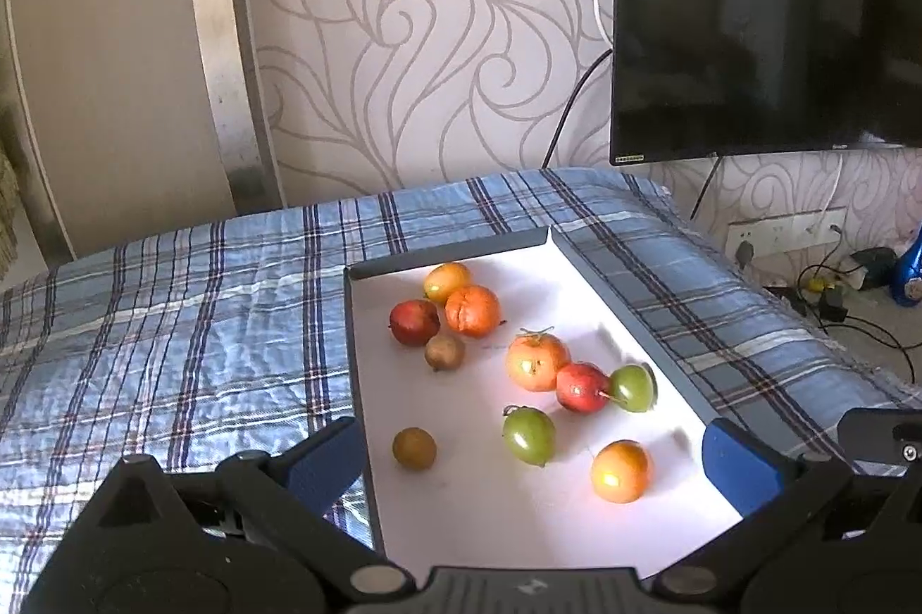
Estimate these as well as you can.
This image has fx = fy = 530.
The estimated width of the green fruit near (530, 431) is 1.1 inches.
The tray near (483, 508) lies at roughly 9.9 inches from the camera.
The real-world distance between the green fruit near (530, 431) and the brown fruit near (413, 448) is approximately 2.5 inches.
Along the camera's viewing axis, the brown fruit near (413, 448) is 10.5 inches out.
